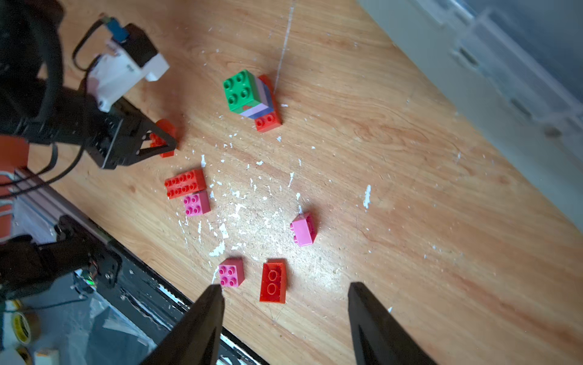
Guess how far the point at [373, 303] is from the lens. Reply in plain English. From the viewpoint of this photo, the point at [373, 303] is 7.7 cm away.
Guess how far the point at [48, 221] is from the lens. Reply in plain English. From the viewpoint of this photo, the point at [48, 221] is 49.5 cm away.
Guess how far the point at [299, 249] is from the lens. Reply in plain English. From the viewpoint of this photo, the point at [299, 249] is 29.6 cm away.
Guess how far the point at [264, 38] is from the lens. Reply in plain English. From the viewpoint of this photo, the point at [264, 38] is 28.7 cm away.
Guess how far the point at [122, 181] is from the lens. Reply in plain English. From the viewpoint of this photo, the point at [122, 181] is 40.4 cm away.
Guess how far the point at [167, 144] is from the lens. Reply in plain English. From the viewpoint of this photo, the point at [167, 144] is 32.6 cm away.
